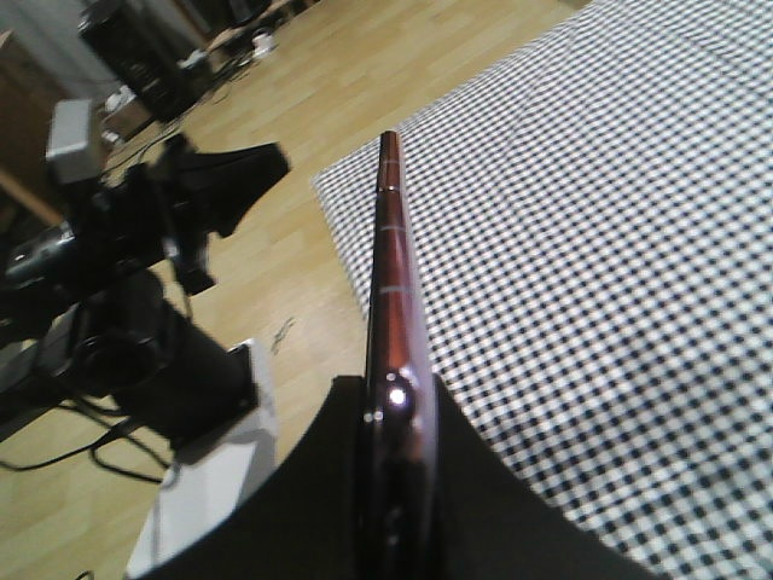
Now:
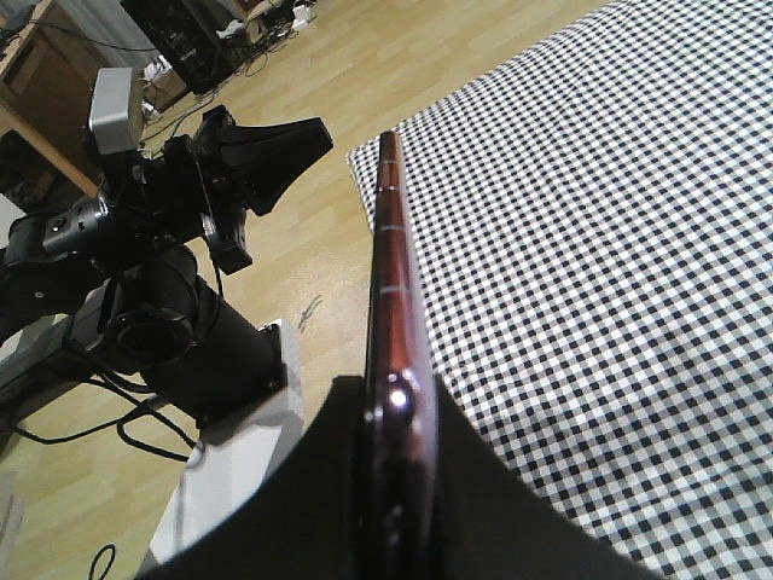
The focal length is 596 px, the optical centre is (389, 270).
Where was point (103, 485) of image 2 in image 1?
[76, 524]
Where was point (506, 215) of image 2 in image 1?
[475, 226]
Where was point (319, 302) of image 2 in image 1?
[292, 324]
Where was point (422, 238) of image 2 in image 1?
hidden
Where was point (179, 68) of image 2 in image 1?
[142, 98]
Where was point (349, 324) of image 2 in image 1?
[324, 345]
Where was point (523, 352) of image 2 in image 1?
[499, 357]
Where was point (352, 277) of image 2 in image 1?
[325, 298]
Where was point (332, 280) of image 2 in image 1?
[305, 302]
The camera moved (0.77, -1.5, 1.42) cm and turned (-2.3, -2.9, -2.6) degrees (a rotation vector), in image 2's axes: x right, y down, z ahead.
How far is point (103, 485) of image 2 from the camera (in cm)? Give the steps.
In image 1: (76, 524)
Lens distortion: small
Without the rotation = (76, 524) rotated by (2.3, 2.9, 2.6) degrees = (108, 477)
Parallax in y = 477 - 485 = -8 px, too small to triangulate
Estimated depth: about 170.8 cm
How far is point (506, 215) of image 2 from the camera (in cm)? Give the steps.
In image 1: (475, 226)
Lens distortion: small
Without the rotation = (475, 226) rotated by (2.3, 2.9, 2.6) degrees = (509, 206)
Parallax in y = 206 - 215 = -9 px, too small to triangulate
Estimated depth: about 95.3 cm
